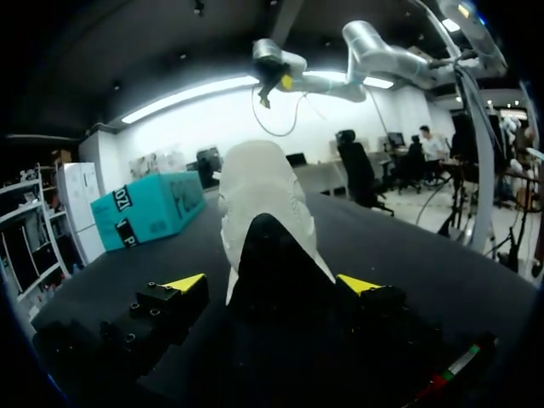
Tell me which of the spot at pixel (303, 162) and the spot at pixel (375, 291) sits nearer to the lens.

The spot at pixel (375, 291)

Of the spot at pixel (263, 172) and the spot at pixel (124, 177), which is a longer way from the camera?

The spot at pixel (124, 177)

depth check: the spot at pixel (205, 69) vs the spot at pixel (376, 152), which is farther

The spot at pixel (376, 152)

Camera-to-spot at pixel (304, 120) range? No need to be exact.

3.1 m

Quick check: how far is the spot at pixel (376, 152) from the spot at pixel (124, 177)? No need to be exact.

5.3 m

